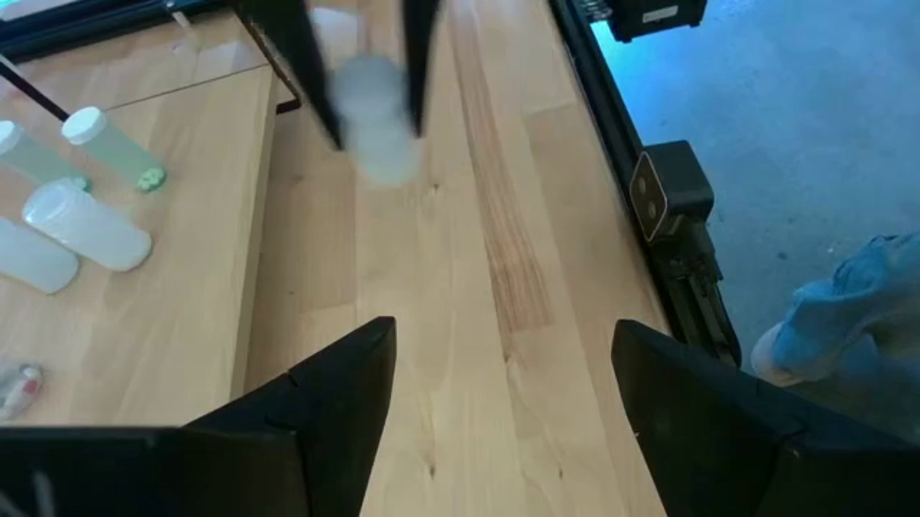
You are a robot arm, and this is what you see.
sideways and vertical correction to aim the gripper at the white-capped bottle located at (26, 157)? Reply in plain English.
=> Getting the TCP in line with the white-capped bottle located at (26, 157) takes 320 millimeters to the left and 15 millimeters up.
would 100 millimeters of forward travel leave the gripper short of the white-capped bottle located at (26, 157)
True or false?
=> True.
